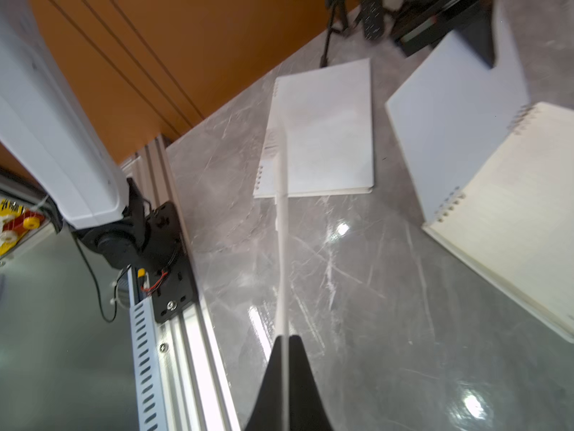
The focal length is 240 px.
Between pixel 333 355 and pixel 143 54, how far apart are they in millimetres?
585

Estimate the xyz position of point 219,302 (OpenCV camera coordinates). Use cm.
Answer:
(-9.4, 11.3, 34.0)

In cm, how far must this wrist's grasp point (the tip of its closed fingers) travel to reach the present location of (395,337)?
20.6

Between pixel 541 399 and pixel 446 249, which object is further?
pixel 446 249

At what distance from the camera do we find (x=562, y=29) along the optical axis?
1.111 feet

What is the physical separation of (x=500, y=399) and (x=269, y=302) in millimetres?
237

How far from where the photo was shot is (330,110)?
1.339 feet

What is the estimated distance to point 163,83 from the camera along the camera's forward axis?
20.37 inches

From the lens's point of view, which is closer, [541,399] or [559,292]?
[541,399]

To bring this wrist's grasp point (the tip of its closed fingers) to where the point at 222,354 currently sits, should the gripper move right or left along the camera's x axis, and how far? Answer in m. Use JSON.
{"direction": "left", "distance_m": 0.082}

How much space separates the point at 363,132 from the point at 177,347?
0.393 metres

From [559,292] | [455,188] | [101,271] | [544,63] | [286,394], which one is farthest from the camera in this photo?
[101,271]

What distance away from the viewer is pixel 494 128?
0.940 ft

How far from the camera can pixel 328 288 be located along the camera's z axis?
298 mm

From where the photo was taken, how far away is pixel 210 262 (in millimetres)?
373

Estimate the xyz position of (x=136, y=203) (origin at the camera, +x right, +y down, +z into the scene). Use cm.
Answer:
(-20.1, -1.5, 32.5)

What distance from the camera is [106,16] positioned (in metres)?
0.414

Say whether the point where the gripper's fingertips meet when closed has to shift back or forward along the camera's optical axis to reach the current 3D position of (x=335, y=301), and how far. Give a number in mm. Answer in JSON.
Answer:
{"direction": "forward", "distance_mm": 192}

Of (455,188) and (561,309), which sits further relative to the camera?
(455,188)

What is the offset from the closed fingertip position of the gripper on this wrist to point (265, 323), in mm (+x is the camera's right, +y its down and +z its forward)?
(-29, 78, 210)

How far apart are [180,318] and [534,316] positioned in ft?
1.334

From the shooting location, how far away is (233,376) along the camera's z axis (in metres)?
0.292

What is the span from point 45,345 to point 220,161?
416 millimetres

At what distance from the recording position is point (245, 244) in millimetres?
365

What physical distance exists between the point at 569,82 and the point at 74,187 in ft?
1.953

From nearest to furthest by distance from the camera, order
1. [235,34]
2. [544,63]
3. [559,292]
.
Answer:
[559,292] → [544,63] → [235,34]

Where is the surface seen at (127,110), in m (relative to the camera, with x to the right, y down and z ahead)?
(-0.345, -0.212, 0.523)
